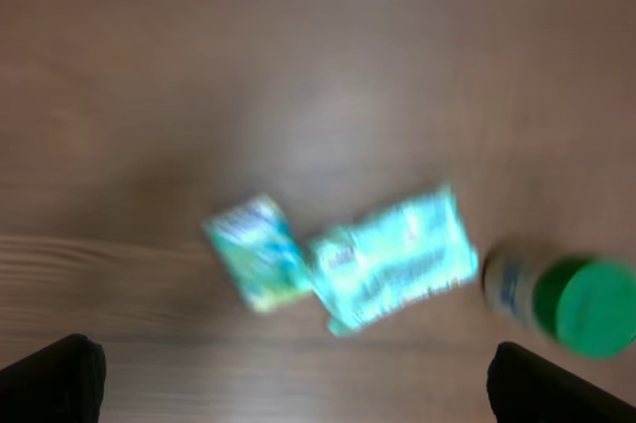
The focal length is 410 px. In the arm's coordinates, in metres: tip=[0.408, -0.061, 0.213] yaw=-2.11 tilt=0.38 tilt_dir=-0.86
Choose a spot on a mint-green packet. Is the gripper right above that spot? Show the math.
Mint-green packet: pixel (247, 230)
Where the gripper would land: (256, 241)
Offset right in the image ≈ -0.006 m
Offset up in the image ≈ 0.008 m
Image right, in the arm's axes = (cos(yaw), sin(yaw)) = (cos(-2.11), sin(-2.11)) = (-0.513, -0.858)
Image up, in the arm's axes = (-sin(yaw), cos(yaw)) = (0.858, -0.513)
Move = offset right × image right + offset up × image up = -0.006 × (-0.513, -0.858) + 0.008 × (0.858, -0.513) = (0.010, 0.001) m
Target = tip + move = (0.408, -0.061) + (0.010, 0.001) = (0.418, -0.060) m
Distance to move = √(0.010² + 0.001²) = 0.010 m
Lined up (within 0.02 m)? 0.010 < 0.02, so yes
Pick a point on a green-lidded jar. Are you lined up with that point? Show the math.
Green-lidded jar: pixel (575, 295)
Where the gripper would land: (256, 241)
Offset right in the image ≈ 0.202 m
Offset up in the image ≈ -0.028 m
Image right, in the arm's axes = (cos(yaw), sin(yaw)) = (cos(-2.11), sin(-2.11)) = (-0.513, -0.858)
Image up, in the arm's axes = (-sin(yaw), cos(yaw)) = (0.858, -0.513)
Move = offset right × image right + offset up × image up = 0.202 × (-0.513, -0.858) + (-0.028) × (0.858, -0.513) = (-0.128, -0.159) m
Target = tip + move = (0.408, -0.061) + (-0.128, -0.159) = (0.280, -0.220) m
Distance to move = √((-0.128)² + (-0.159)²) = 0.204 m
Lined up (within 0.02 m)? 0.204 ≥ 0.02, so no
